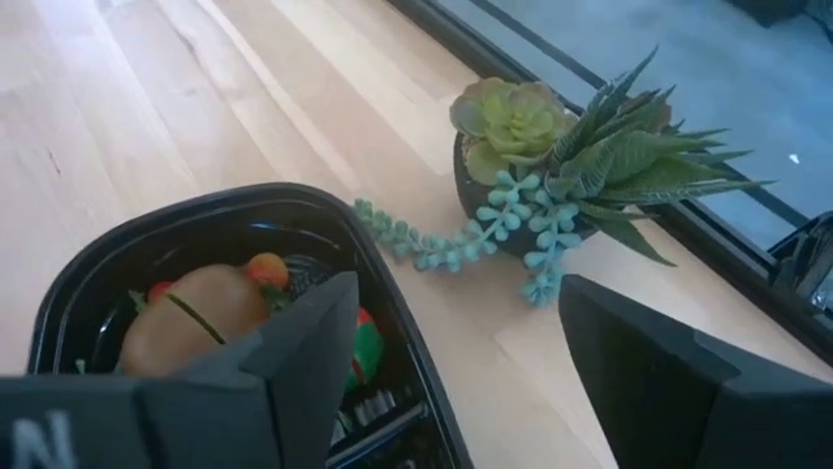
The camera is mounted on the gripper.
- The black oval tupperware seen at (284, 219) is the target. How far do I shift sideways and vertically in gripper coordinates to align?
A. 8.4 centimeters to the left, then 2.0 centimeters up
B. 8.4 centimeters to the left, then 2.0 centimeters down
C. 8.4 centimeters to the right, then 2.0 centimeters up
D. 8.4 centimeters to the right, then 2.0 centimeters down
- B
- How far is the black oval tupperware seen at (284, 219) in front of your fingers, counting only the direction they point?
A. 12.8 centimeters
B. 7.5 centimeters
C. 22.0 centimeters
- A
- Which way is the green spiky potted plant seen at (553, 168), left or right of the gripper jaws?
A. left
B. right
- B
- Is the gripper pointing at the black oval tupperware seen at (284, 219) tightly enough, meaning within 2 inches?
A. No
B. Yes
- A
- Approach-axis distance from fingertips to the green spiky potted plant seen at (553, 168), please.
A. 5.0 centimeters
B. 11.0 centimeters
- B
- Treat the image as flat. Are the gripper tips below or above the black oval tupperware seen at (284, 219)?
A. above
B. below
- B
